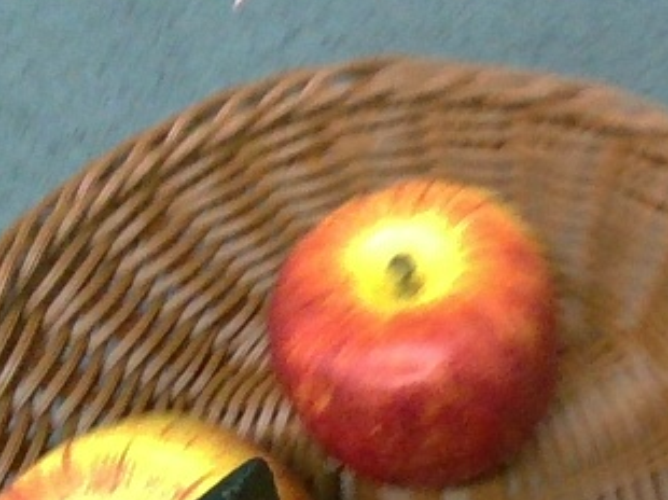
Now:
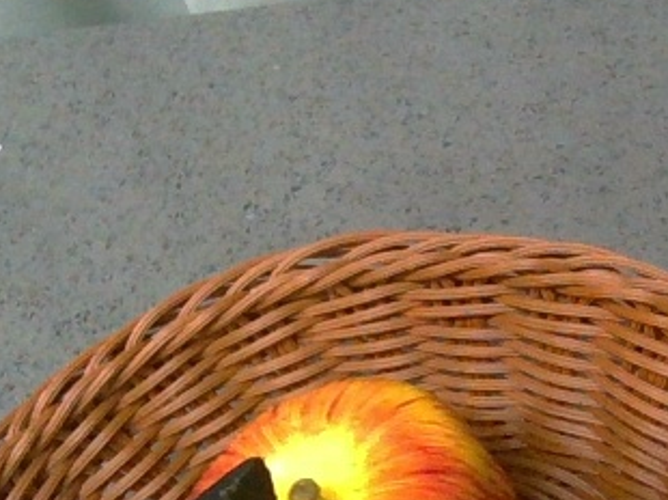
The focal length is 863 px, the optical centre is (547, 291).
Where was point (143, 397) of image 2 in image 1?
[180, 187]
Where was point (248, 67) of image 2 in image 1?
out of view
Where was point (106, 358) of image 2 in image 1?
[148, 148]
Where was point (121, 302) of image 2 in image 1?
[118, 126]
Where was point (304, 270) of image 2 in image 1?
[337, 84]
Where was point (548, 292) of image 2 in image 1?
[559, 120]
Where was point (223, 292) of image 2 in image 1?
[259, 97]
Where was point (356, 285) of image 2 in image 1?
[384, 102]
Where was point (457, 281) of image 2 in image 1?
[477, 105]
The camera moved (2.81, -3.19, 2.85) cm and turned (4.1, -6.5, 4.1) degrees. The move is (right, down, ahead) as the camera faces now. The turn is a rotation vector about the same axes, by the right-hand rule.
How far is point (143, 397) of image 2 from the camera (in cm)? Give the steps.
In image 1: (180, 187)
Lens distortion: small
Without the rotation = (180, 187) rotated by (-4.1, 6.5, -4.1) degrees = (288, 274)
Shift in x = 288 − 143 = 145 px
Pixels from centre = 288 − 547 = -259 px
Depth = (focal length × move right − pixels from centre × move ahead) ÷ shift = (863 × 2.81 − (-259) × 2.85) ÷ 145 = (2425.03 − (-738.15)) ÷ 145 = 3163.18 ÷ 145 = 21.8 cm
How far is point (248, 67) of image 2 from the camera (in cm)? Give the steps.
In image 1: out of view, so can't triangulate
Depth by eye ≈ 39.1 cm
